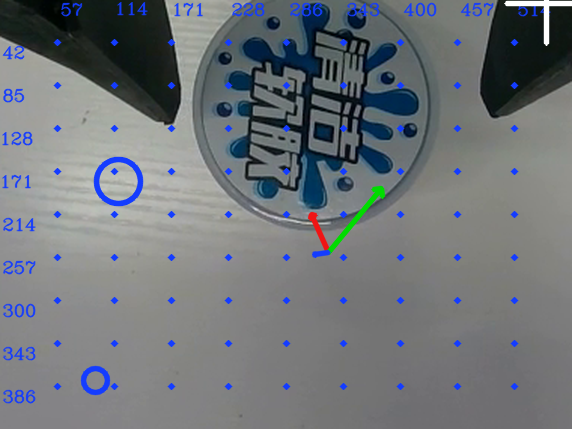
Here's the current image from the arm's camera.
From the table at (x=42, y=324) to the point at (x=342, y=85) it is 161 mm.
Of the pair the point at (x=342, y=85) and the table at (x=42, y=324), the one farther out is the table at (x=42, y=324).
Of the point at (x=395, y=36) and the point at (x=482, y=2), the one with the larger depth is the point at (x=482, y=2).
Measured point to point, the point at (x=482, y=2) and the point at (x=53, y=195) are 177 mm apart.
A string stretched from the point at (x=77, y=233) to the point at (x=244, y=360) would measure 81 mm.
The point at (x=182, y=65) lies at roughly 223 mm from the camera.
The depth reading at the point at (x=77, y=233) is 235 mm.
